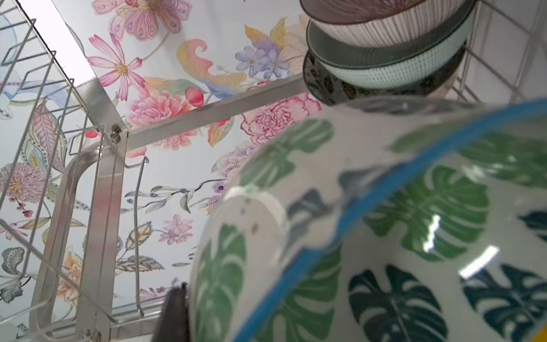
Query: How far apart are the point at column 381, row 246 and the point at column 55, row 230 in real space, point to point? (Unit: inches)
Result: 12.0 inches
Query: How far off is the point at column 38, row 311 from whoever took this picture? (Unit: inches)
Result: 11.3 inches
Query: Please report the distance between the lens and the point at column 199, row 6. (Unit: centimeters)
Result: 44.4 centimeters
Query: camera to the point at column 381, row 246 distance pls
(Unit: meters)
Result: 0.151 meters
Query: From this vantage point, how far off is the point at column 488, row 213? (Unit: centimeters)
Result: 13.5 centimeters
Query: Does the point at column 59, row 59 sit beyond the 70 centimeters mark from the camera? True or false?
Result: false
